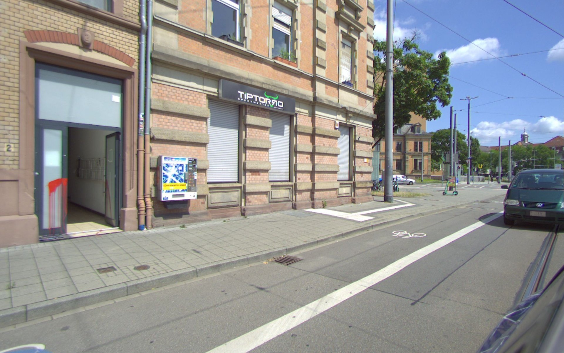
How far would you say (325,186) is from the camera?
11.4 meters

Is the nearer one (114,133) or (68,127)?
(68,127)

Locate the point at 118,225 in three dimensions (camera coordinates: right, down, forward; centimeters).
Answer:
(-375, 119, 685)

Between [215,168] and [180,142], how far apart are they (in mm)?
1378

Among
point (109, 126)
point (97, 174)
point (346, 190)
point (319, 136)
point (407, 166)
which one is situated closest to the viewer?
point (109, 126)

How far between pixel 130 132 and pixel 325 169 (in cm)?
709

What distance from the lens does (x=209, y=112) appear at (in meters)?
8.36

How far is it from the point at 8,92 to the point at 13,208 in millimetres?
2009

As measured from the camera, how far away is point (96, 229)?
6.44 m

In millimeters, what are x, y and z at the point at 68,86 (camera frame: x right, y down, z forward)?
(-4365, -1747, 6084)

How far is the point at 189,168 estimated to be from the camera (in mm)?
7242

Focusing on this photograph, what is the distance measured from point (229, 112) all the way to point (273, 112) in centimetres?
180

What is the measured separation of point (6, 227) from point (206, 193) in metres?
4.00

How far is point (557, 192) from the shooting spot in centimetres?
812

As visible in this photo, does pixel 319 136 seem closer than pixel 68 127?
No

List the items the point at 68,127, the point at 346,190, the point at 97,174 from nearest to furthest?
the point at 68,127 → the point at 97,174 → the point at 346,190

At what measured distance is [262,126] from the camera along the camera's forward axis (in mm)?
9385

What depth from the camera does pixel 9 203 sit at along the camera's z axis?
525 centimetres

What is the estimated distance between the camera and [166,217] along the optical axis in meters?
7.14

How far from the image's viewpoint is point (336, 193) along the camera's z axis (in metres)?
12.0

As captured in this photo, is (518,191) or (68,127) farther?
(518,191)

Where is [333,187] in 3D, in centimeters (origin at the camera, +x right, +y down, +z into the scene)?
(224, 56, 1182)

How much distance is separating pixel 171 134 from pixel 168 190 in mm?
1354
